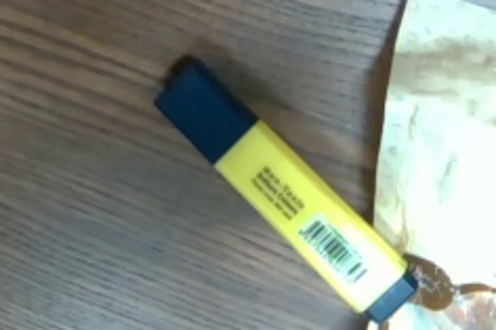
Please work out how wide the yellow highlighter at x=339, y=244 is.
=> 0.024 meters
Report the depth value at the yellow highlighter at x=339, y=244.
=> 0.255 meters
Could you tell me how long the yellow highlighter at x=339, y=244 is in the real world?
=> 0.120 meters
